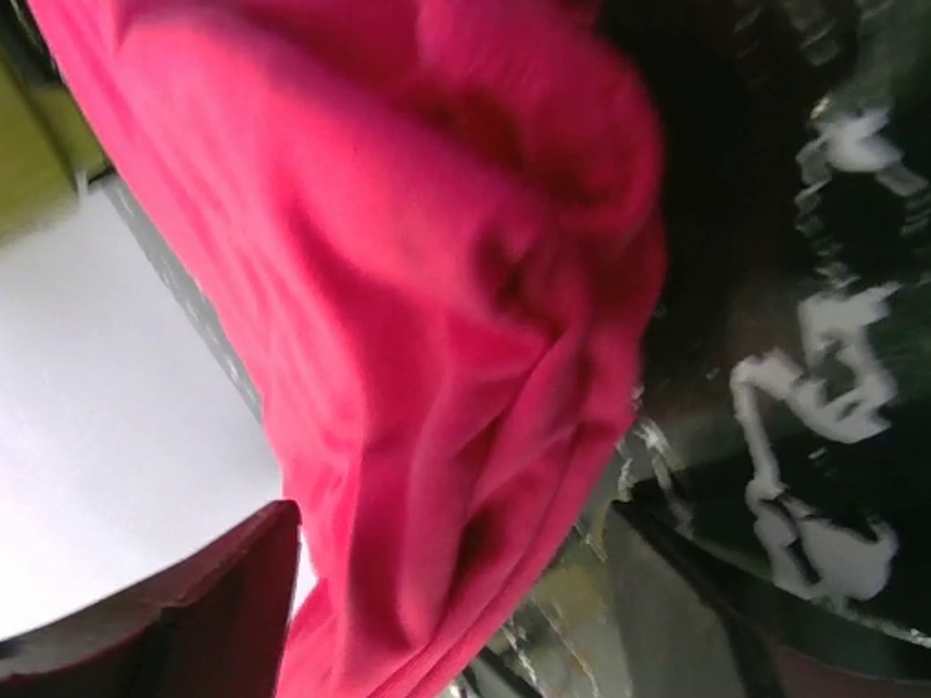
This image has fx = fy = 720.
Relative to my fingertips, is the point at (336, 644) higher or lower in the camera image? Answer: lower
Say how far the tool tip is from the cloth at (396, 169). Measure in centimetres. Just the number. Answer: 8.1
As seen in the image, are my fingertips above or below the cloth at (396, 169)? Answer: below
